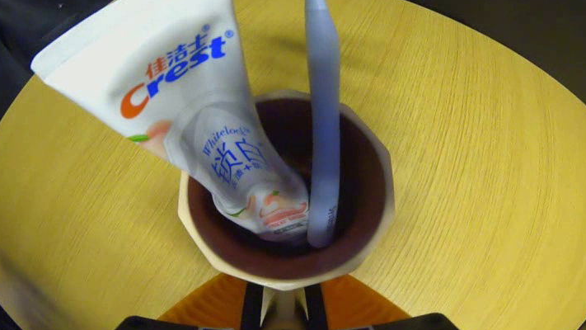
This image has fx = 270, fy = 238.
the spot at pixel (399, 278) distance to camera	0.174 m
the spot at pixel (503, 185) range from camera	0.193 m
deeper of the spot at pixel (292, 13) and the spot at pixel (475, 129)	The spot at pixel (292, 13)
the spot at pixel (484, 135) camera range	0.211 m
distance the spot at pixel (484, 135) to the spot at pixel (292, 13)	0.268 m
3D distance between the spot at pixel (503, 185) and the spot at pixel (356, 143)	0.193 m
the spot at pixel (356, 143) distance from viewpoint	0.114 m
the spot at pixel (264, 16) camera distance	0.273 m
